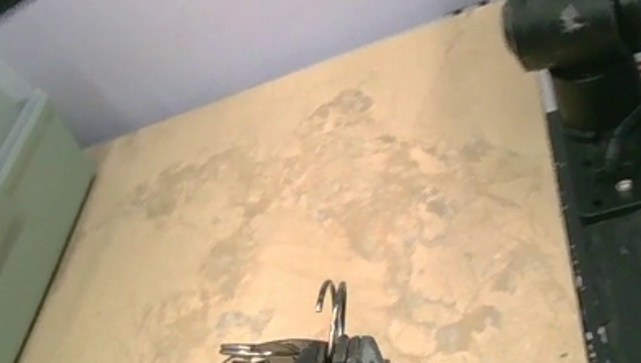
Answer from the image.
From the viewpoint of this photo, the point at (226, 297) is 605 millimeters away.
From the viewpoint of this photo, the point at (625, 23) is 426 millimeters away.
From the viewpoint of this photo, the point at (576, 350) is 412 millimeters away.
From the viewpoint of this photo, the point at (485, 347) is 446 millimeters away.
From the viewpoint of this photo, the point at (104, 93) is 945 millimeters away.
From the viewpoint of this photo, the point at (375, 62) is 758 millimeters away.
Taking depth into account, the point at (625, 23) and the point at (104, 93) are 698 millimeters apart.
